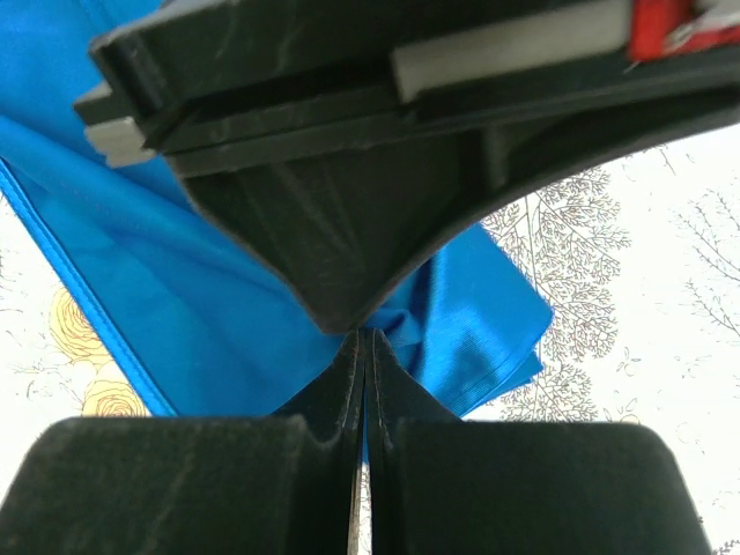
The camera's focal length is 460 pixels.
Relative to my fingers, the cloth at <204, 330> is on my left.
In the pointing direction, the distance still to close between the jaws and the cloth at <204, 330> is 2.1cm.
